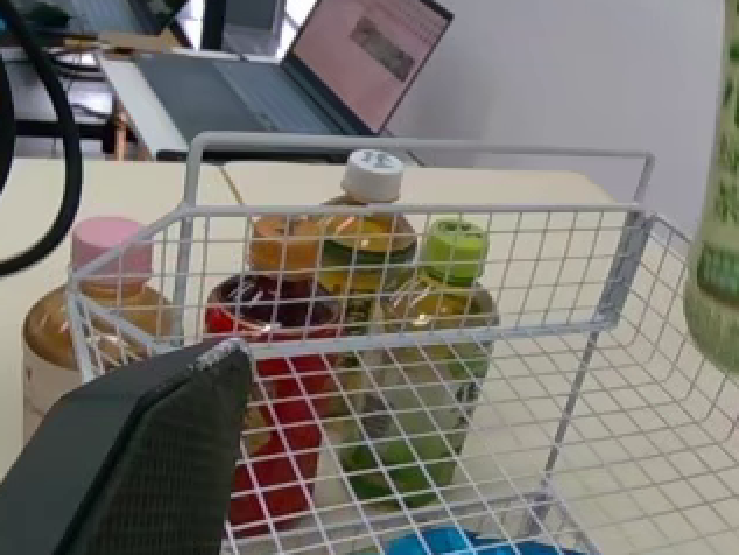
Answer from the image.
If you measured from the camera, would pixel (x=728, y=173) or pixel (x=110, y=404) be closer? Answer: pixel (x=110, y=404)
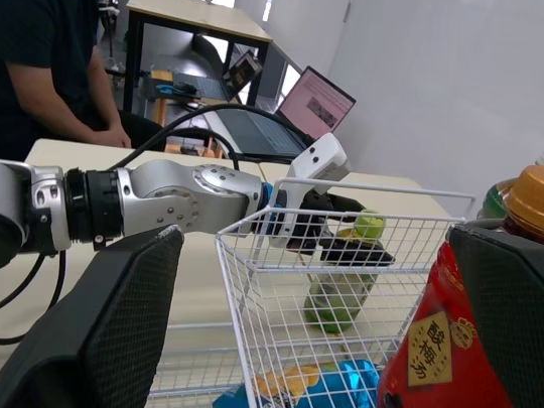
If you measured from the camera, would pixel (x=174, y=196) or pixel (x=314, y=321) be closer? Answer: pixel (x=174, y=196)
